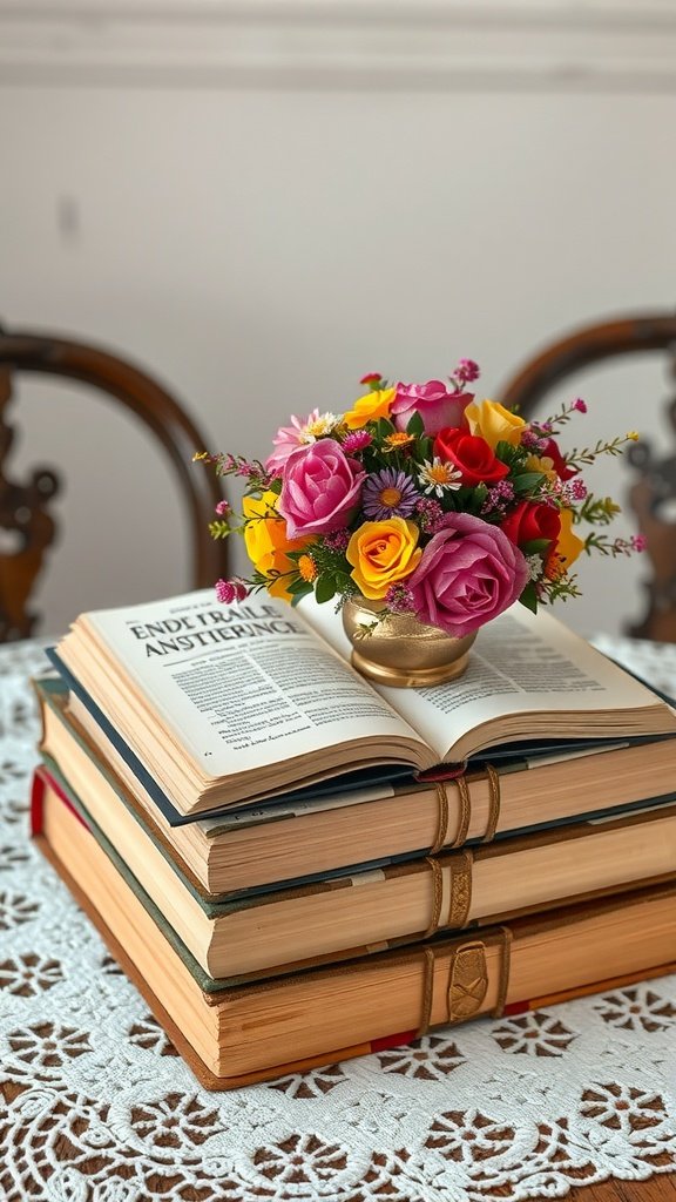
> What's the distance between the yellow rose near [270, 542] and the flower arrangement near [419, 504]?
Around 8.2 cm, point to point.
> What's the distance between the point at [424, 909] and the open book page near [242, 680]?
Around 14.4 cm, point to point.
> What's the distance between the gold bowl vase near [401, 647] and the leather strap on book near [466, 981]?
Around 16.9 cm, point to point.
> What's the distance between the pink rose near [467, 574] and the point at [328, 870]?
Around 15.6 cm, point to point.
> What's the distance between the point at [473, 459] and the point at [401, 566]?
Around 6.8 cm, point to point.
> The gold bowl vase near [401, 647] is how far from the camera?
I'd estimate 107.3 cm.
